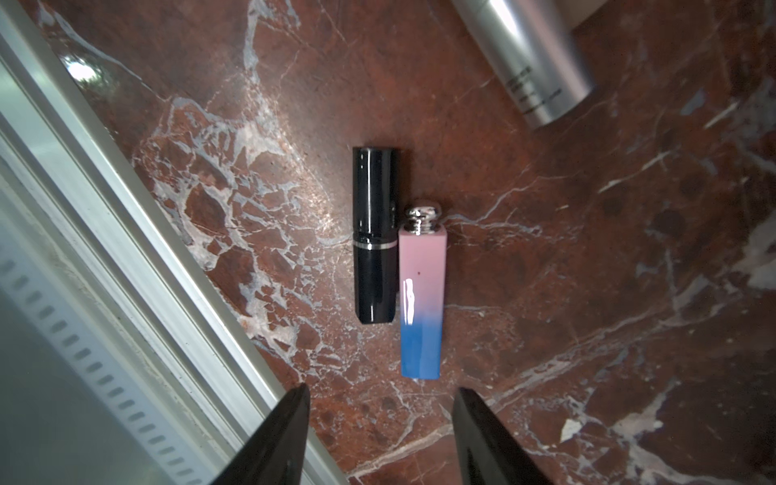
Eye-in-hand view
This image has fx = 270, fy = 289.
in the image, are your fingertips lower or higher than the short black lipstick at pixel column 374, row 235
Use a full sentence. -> The fingertips are lower in the image.
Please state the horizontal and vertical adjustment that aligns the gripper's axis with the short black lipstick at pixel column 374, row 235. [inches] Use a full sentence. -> The gripper should go 0.1 inches to the left and 1.5 inches up.
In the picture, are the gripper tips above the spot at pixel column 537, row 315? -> No.
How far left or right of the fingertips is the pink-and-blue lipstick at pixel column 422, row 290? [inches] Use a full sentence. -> Measured sideways from the fingers, the position of the pink-and-blue lipstick at pixel column 422, row 290 is 0.7 inches to the right.
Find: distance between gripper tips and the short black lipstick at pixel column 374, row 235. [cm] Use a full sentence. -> The distance from the fingertips to the short black lipstick at pixel column 374, row 235 is 5.8 centimetres.
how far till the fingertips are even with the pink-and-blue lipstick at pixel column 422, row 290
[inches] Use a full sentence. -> For the fingertips to be even with the pink-and-blue lipstick at pixel column 422, row 290, the arm must advance 1.4 inches.
